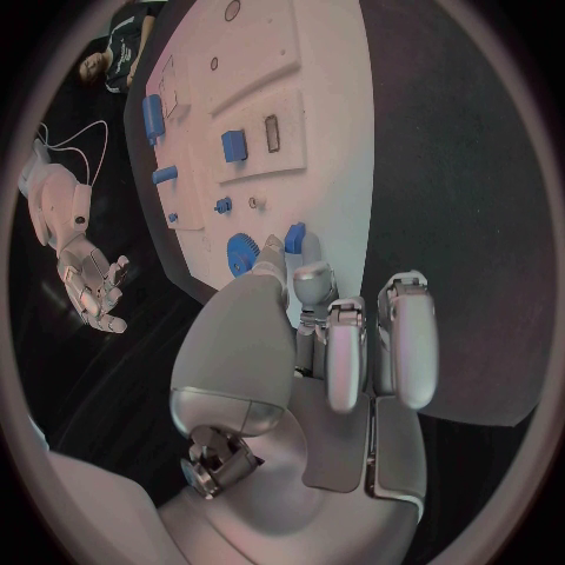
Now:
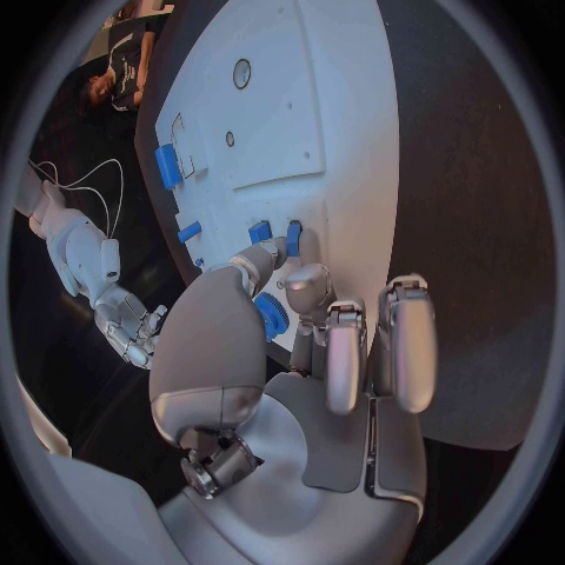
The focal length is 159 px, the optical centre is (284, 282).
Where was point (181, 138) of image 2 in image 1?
[169, 82]
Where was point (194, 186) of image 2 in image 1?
[176, 131]
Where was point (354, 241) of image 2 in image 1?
[334, 127]
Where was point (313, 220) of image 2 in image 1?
[289, 109]
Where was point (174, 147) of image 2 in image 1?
[161, 96]
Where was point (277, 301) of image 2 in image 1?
[250, 239]
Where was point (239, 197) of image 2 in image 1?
[217, 121]
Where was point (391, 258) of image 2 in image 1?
[377, 140]
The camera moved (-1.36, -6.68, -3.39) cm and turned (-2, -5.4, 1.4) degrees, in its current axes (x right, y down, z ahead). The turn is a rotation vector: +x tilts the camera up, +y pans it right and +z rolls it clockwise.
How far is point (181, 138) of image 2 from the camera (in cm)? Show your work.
Match in image 1: (169, 82)
Lens distortion: too large to triangulate
Depth by eye ≈ 15.1 cm
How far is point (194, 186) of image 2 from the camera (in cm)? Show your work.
Match in image 1: (176, 131)
Lens distortion: too large to triangulate
Depth by eye ≈ 21.1 cm
